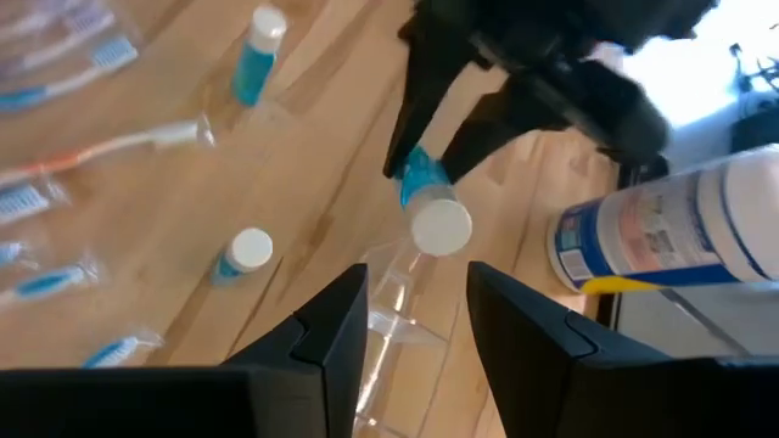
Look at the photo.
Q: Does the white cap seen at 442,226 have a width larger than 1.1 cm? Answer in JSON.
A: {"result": true}
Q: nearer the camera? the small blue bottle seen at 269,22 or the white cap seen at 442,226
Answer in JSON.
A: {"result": "white cap"}
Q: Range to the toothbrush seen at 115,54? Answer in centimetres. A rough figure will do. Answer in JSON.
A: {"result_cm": 29}
